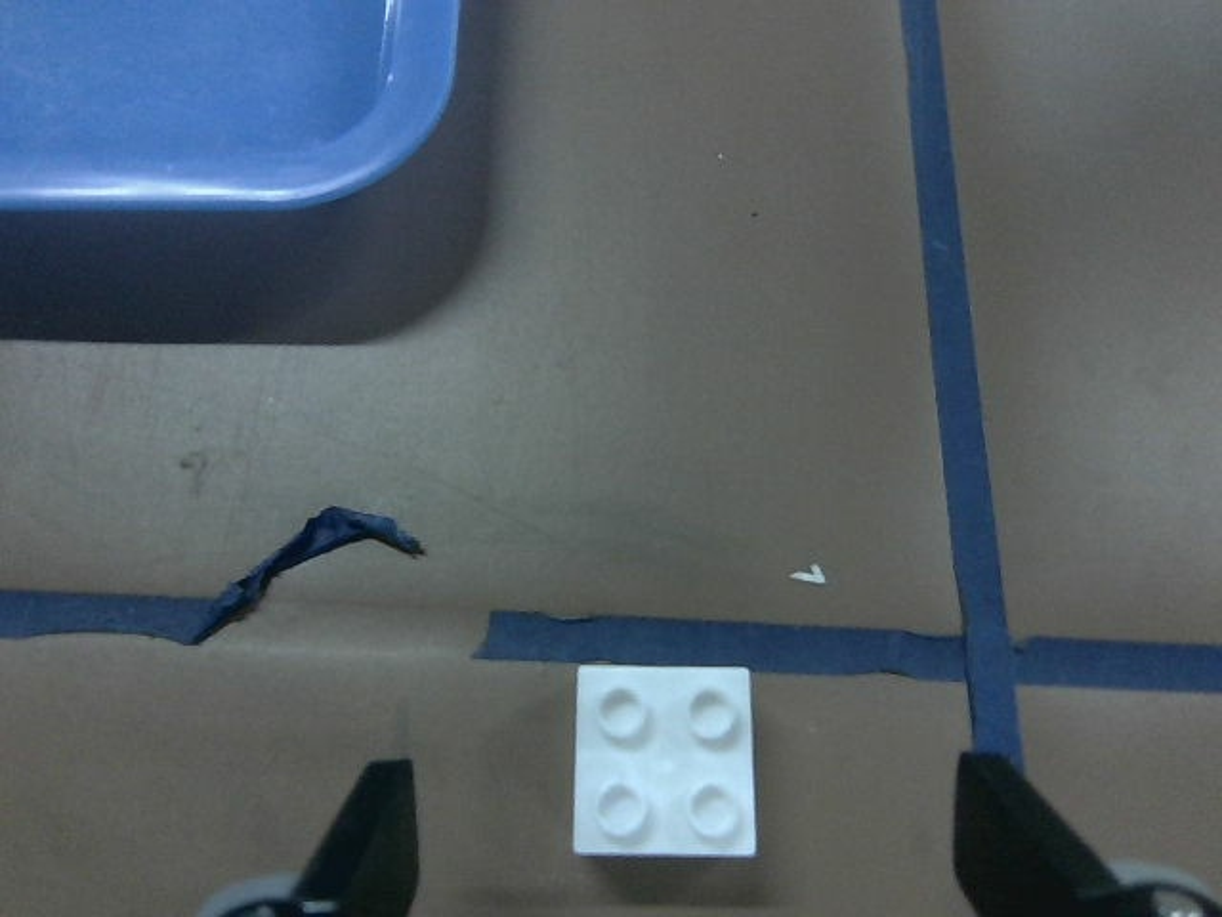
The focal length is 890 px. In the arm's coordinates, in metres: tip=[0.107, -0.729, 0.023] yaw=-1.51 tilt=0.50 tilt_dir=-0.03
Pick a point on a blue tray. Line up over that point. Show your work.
Blue tray: pixel (138, 104)
Spot straight below the gripper: (680, 778)
Offset right in the image: about -0.131 m
Offset up in the image: about 0.166 m
Image right, in the arm's axes = (cos(yaw), sin(yaw)) = (cos(-1.51), sin(-1.51)) = (0.061, -0.998)
Image up, in the arm's axes = (-sin(yaw), cos(yaw)) = (0.998, 0.061)
Move = offset right * image right + offset up * image up = -0.131 * (0.061, -0.998) + 0.166 * (0.998, 0.061) = (0.158, 0.141) m
New position = tip + move = (0.107, -0.729) + (0.158, 0.141) = (0.265, -0.588) m
Distance to move = sqrt(0.158^2 + 0.141^2) = 0.212 m
Lined up already (within 0.02 m)? 0.212 >= 0.02, so no
